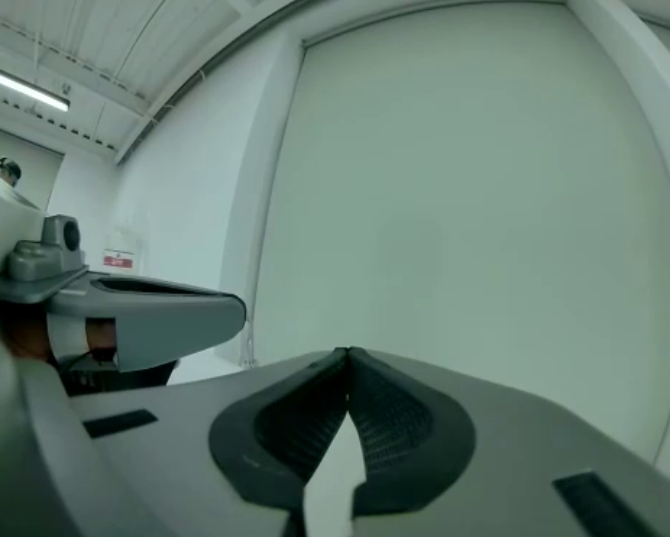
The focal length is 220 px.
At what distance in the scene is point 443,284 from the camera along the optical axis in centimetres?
54.5

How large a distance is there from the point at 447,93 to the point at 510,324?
2.523ft

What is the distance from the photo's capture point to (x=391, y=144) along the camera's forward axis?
2.128ft

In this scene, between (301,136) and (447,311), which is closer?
(447,311)

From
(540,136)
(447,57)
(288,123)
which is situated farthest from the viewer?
(288,123)

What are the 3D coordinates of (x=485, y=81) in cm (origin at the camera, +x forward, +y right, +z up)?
(49.8, 52.8, 64.1)

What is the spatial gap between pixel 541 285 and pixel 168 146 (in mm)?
2177

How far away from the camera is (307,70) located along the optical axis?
903mm

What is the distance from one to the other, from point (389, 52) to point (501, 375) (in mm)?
1278

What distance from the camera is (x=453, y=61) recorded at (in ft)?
1.807

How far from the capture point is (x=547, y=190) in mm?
421

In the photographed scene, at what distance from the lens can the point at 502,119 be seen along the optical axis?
477mm

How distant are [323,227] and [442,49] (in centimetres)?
90.2

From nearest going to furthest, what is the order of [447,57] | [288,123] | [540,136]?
[540,136] → [447,57] → [288,123]

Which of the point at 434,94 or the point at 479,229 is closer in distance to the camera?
the point at 479,229

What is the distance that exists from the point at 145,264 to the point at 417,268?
4.973ft

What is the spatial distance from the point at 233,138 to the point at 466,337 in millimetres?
1126

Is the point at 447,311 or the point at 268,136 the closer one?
the point at 447,311

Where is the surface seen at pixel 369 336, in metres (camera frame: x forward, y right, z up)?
(0.625, 0.099, -0.199)

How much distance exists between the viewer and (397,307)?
0.597 metres

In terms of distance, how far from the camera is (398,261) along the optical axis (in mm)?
608

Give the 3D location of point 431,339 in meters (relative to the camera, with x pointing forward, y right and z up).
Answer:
(0.546, 0.254, -0.194)

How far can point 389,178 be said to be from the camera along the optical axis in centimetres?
64.1
